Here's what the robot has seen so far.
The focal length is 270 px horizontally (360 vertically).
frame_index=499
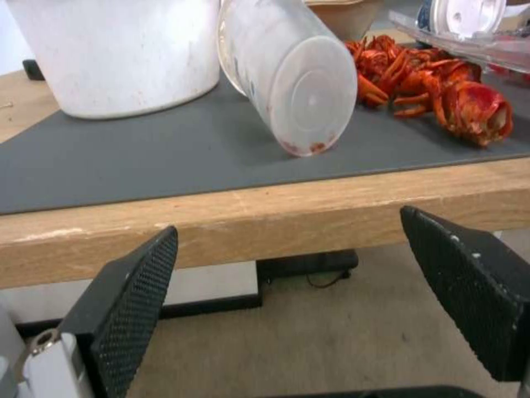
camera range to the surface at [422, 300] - 1.076 meters
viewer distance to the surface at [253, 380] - 0.899 meters
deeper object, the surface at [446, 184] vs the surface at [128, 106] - the surface at [128, 106]
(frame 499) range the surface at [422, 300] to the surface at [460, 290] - 1.179 meters
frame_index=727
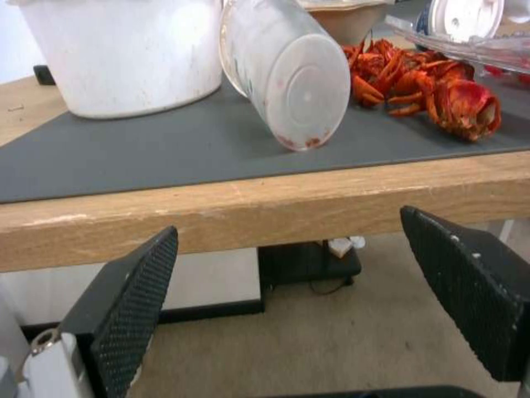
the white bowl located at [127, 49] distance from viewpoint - 0.247 meters
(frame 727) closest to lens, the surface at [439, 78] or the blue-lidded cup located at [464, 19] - the surface at [439, 78]
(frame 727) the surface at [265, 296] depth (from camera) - 1.155 meters
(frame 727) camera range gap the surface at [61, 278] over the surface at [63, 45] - 0.768 meters
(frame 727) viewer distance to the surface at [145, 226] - 0.144 meters
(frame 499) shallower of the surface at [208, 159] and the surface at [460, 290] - the surface at [460, 290]
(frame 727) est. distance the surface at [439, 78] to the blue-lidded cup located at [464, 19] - 0.207 meters
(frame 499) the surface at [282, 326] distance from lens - 1.035 meters
